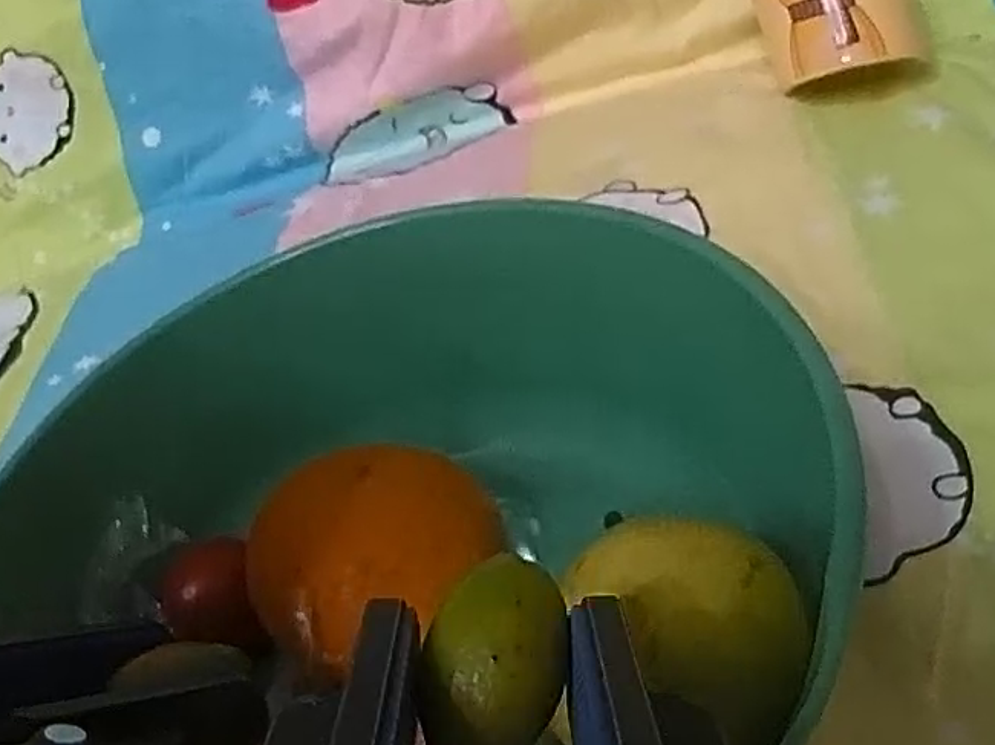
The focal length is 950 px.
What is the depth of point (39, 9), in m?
0.473
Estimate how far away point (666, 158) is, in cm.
37.4
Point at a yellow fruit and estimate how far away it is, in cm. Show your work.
Location: (493, 658)
Edges: (423, 644), (553, 709)
Apparent span = √((553 - 423)² + (709 - 644)²) = 145 px
Physical span ≈ 1.8 cm
Distance from the camera = focal length × physical span / apparent span = 950 × 1.8 / 145 = 11.8 cm
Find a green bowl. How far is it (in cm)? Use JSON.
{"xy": [594, 361], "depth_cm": 23.7}
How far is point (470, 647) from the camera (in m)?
0.114
